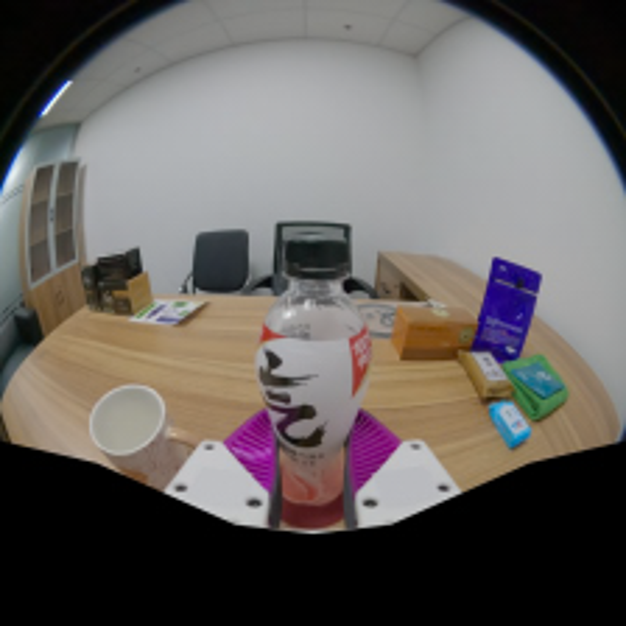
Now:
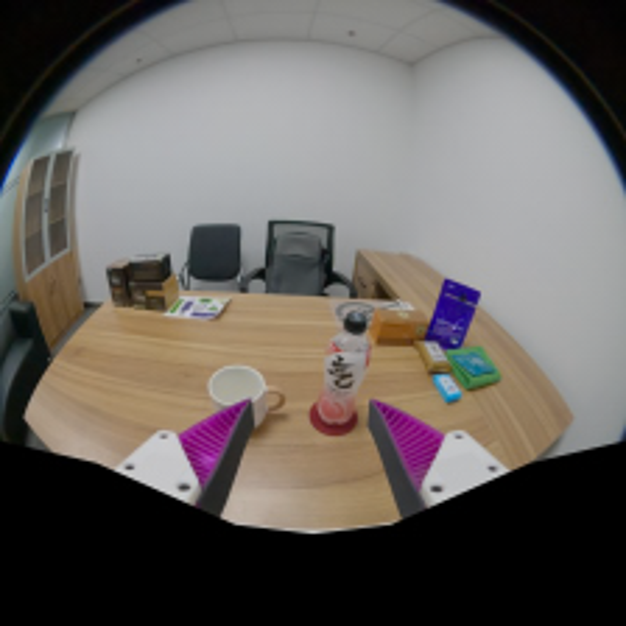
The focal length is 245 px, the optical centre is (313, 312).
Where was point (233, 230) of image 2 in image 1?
[240, 236]
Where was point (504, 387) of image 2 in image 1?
[571, 408]
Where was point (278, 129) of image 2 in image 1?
[284, 128]
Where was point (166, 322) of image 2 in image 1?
[127, 328]
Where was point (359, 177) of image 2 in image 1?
[376, 174]
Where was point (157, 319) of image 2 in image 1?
[120, 325]
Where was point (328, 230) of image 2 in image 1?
[344, 230]
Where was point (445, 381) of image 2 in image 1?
[508, 413]
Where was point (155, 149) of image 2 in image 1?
[158, 157]
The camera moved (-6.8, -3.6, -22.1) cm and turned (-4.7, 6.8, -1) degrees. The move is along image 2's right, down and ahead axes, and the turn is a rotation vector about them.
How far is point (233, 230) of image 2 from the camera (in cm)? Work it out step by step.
Match in image 1: (240, 236)
Lens distortion: too large to triangulate
Depth ≈ 153.0 cm
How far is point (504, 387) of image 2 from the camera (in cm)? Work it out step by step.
Match in image 1: (571, 408)
Lens distortion: too large to triangulate
Depth ≈ 49.9 cm
